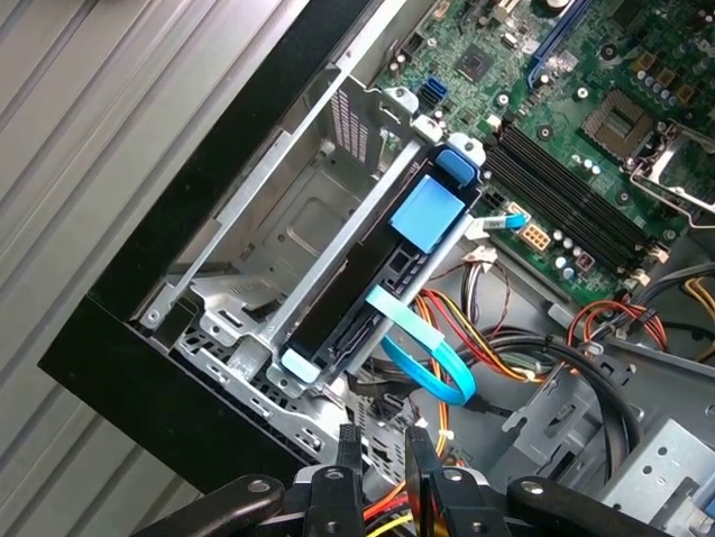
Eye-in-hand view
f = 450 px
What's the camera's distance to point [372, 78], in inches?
Around 12.5 inches.
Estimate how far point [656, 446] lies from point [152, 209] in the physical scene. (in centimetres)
Around 22.3 centimetres.
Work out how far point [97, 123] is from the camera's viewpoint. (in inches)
Around 13.5 inches.
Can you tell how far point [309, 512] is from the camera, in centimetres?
Around 9.1 centimetres.
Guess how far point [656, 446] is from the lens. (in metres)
Around 0.181 metres.
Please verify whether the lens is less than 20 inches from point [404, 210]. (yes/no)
Yes.
